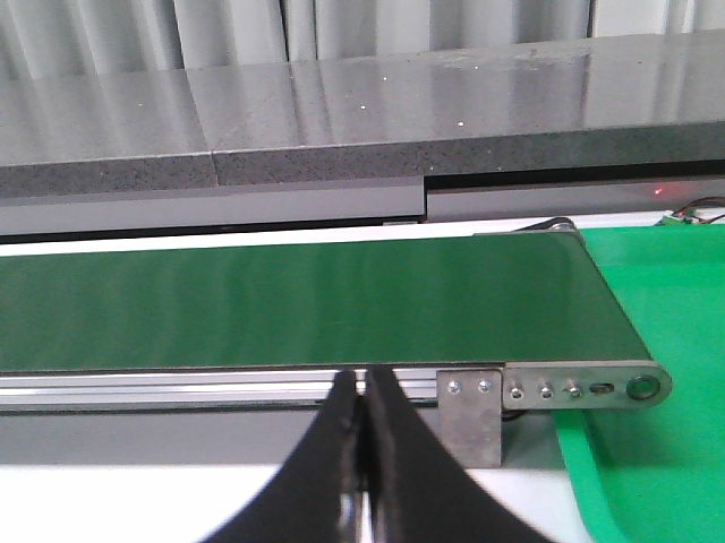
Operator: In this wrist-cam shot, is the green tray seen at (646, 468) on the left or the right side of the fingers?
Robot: The green tray seen at (646, 468) lies to the gripper's right.
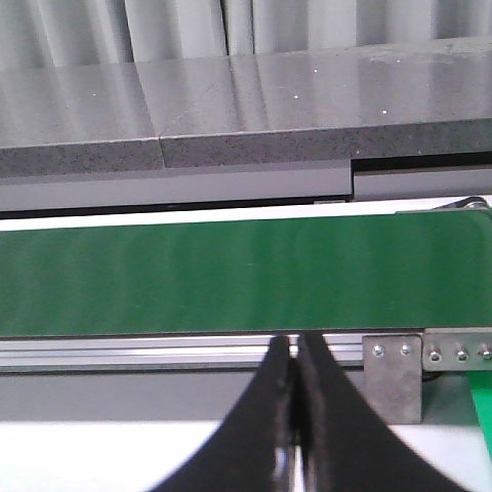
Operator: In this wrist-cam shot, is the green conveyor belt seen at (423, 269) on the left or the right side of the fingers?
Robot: The green conveyor belt seen at (423, 269) lies to the gripper's right.
